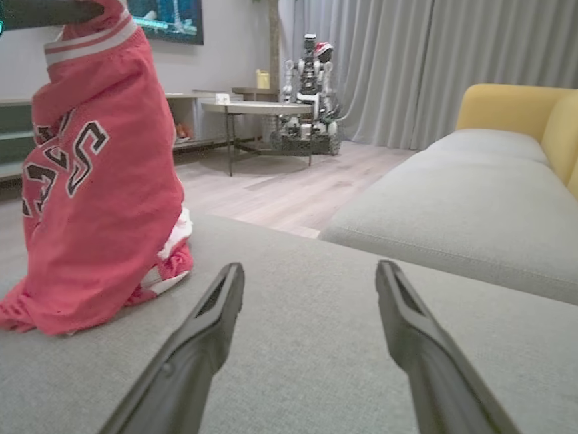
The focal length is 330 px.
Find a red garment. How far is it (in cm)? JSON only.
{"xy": [104, 197], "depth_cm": 28.7}
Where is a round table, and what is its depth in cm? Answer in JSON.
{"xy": [251, 107], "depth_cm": 210.2}
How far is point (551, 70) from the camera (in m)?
2.83
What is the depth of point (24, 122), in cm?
179.0
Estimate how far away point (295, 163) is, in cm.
275.5
